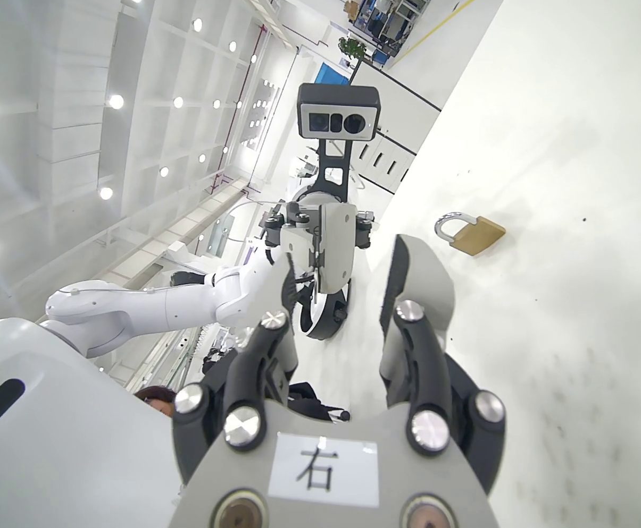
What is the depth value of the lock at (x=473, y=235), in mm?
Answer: Maybe 253 millimeters.
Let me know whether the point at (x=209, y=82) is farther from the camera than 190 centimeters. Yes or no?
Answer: Yes.
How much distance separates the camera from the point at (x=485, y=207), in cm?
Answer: It's 28.3 centimeters away.
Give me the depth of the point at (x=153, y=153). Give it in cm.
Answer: Close to 390.7 centimeters.
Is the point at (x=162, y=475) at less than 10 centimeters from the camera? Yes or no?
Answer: No.
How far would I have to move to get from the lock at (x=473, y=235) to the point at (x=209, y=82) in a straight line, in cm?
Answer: The distance is about 565.9 centimeters.
